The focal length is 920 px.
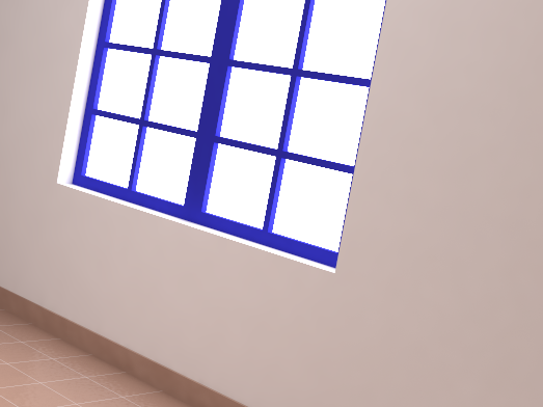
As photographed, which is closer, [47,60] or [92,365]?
[92,365]

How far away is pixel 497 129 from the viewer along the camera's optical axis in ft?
10.0

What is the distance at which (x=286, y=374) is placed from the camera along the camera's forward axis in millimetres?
3565

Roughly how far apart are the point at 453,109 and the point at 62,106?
2.14m

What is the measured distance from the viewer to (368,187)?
3361 millimetres

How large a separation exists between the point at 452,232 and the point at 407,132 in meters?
0.39

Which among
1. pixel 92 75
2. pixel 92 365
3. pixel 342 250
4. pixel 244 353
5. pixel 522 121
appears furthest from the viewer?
pixel 92 75

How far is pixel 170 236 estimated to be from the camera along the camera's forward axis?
399 cm

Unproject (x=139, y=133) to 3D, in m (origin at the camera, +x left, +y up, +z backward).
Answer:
(0.62, 0.33, -4.28)

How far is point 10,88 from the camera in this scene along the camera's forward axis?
4794mm

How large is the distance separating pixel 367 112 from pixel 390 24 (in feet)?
1.08

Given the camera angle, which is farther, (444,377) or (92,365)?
(92,365)

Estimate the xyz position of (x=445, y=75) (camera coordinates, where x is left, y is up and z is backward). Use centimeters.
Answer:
(-60, 44, -318)

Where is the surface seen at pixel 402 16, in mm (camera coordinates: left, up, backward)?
(-469, 672, -3293)

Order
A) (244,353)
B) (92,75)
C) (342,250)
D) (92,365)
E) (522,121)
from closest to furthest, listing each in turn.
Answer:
1. (522,121)
2. (342,250)
3. (244,353)
4. (92,365)
5. (92,75)

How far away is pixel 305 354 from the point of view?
3510mm

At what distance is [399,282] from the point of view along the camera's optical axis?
3268 mm

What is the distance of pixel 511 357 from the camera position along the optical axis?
3.00 meters

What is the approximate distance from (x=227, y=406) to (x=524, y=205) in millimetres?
1466

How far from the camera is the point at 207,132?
401 cm

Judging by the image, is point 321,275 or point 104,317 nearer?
point 321,275

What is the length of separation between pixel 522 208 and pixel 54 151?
2.45 metres

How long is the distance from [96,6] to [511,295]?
8.25 ft
